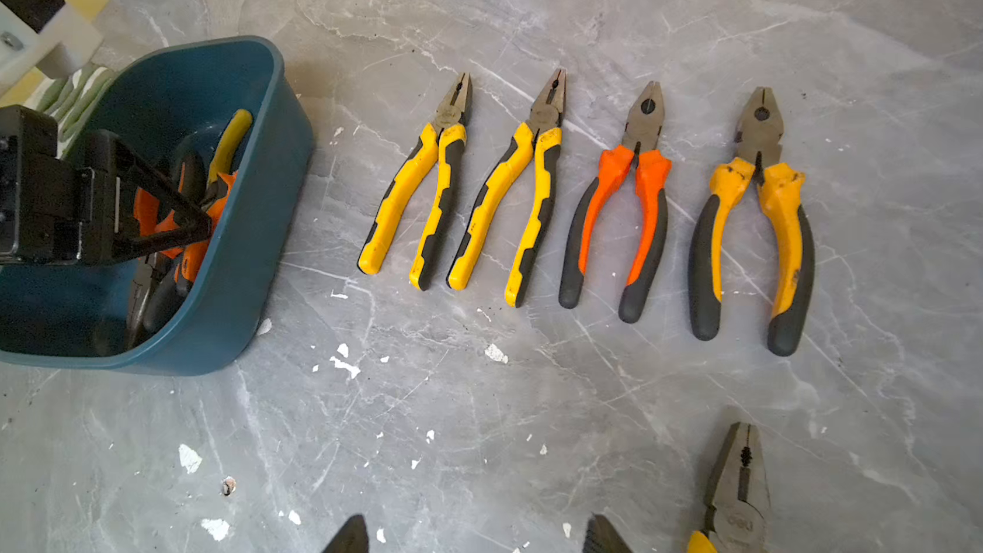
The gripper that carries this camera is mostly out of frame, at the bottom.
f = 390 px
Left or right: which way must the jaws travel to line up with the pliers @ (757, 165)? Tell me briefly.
That's right.

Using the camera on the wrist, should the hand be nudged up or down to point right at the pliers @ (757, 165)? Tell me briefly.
Direction: up.

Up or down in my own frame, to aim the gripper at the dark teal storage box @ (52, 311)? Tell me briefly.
Shift down.

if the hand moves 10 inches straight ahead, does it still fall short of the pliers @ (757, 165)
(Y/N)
N

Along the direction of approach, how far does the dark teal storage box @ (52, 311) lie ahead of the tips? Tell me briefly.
7.0 inches ahead.

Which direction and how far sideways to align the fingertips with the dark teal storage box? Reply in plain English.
For the dark teal storage box: 11.3 inches to the left.

